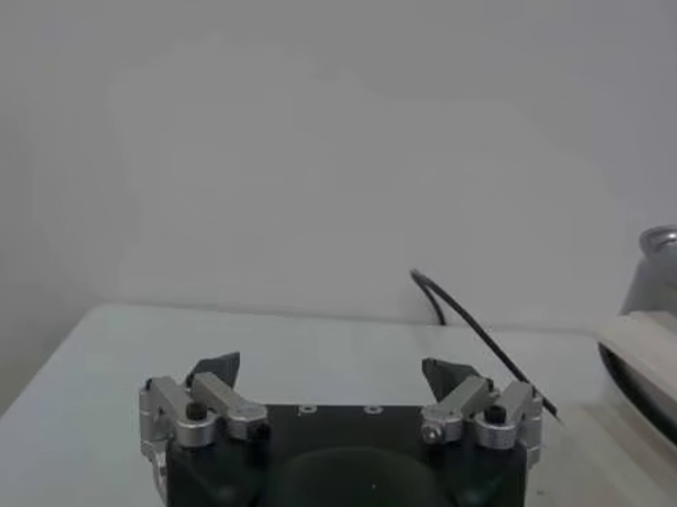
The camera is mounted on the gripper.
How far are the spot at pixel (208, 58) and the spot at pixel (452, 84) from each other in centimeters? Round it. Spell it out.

Twenty-six centimetres.

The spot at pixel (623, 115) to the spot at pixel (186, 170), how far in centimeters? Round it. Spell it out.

Fifty-one centimetres.

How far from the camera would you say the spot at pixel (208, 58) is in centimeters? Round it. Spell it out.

Forty-six centimetres.

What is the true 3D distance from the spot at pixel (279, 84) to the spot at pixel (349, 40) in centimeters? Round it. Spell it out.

Nine centimetres.

